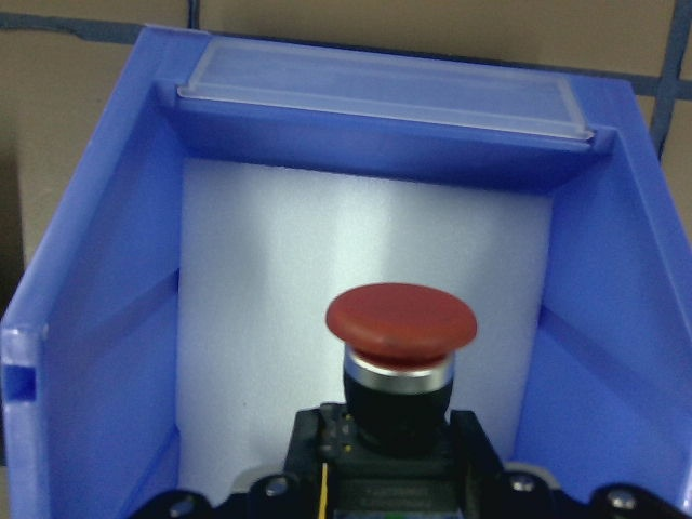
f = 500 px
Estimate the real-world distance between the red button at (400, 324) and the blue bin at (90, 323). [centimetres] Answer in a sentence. Taking depth into account, the red button at (400, 324) and the blue bin at (90, 323) are 9.9 centimetres apart.
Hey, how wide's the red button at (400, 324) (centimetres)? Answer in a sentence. The red button at (400, 324) is roughly 4.0 centimetres across.
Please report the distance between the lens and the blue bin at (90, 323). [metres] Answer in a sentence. Seen from the camera, the blue bin at (90, 323) lies at a depth of 0.159 metres.
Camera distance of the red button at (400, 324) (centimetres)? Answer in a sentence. The red button at (400, 324) lies at roughly 13.1 centimetres from the camera.
